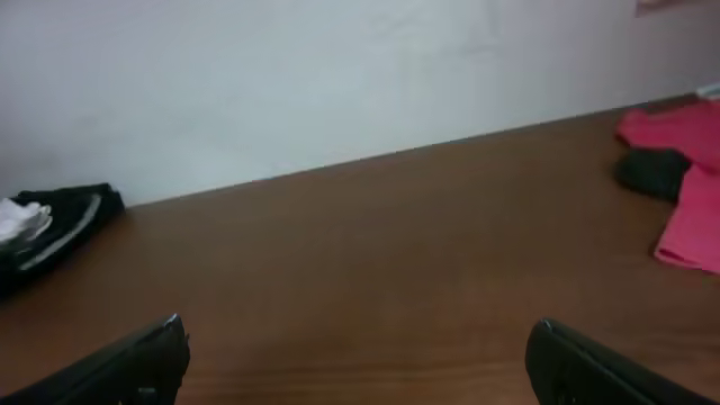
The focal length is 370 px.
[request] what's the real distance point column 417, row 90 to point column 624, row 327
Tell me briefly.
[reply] Straight line: 417 mm.
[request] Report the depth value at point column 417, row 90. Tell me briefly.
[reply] Roughly 566 mm from the viewpoint.
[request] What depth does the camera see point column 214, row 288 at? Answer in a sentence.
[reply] The camera is 417 mm from point column 214, row 288.
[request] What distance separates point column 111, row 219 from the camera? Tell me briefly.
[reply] Roughly 682 mm.
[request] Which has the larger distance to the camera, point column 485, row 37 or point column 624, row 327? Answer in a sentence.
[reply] Point column 485, row 37 is further away.
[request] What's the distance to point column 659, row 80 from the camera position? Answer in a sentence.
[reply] Its depth is about 528 mm.
